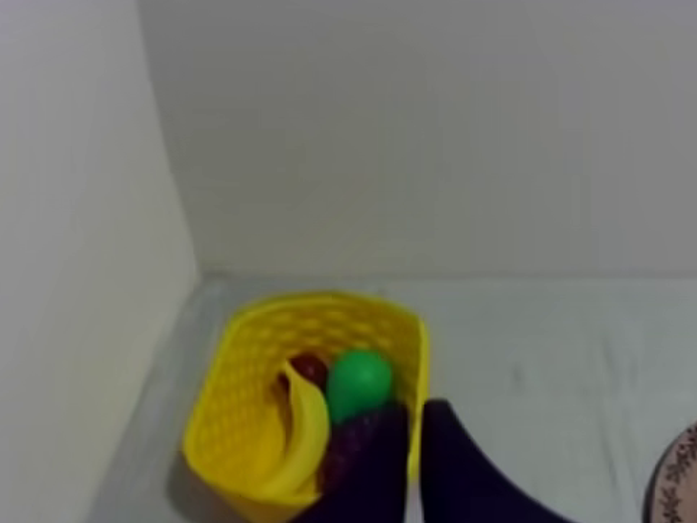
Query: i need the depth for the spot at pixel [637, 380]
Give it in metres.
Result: 0.524 metres
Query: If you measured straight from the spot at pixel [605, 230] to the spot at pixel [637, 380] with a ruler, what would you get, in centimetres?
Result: 20.1 centimetres
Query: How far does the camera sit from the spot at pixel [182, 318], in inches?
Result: 26.9 inches
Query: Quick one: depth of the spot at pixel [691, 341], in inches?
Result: 21.8 inches
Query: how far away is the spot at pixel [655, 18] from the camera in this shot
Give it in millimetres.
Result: 494 millimetres
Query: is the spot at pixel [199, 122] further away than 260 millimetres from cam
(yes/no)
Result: yes
